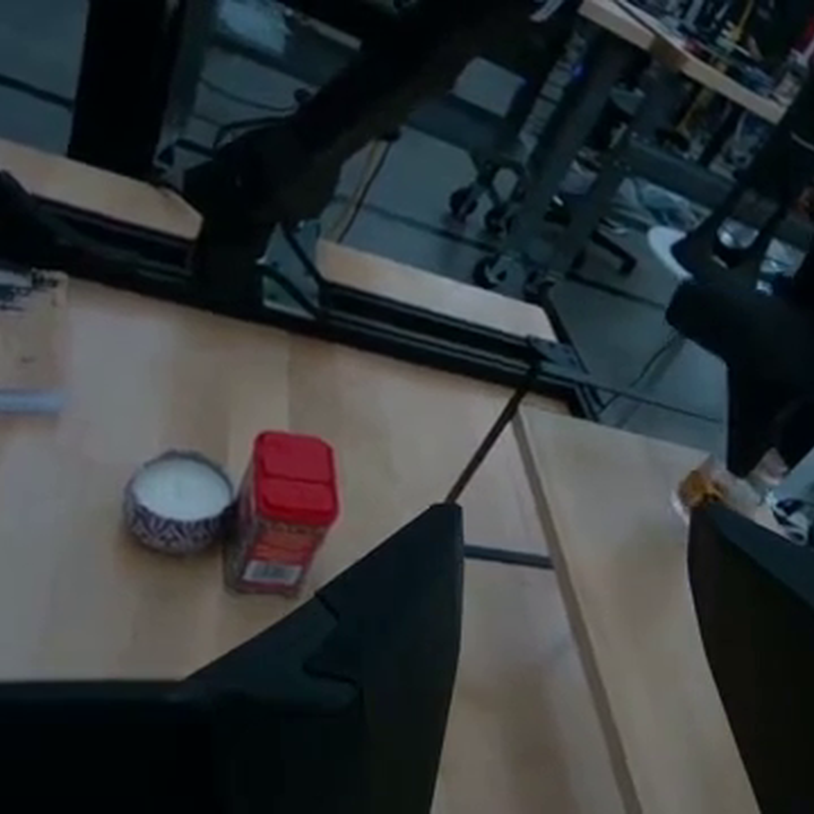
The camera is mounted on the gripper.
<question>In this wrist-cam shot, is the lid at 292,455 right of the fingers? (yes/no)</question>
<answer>no</answer>
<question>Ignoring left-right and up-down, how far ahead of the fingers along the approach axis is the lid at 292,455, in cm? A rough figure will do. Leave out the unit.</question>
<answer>30</answer>
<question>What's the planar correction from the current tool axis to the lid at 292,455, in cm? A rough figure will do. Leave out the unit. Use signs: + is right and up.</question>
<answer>(-14, -12)</answer>
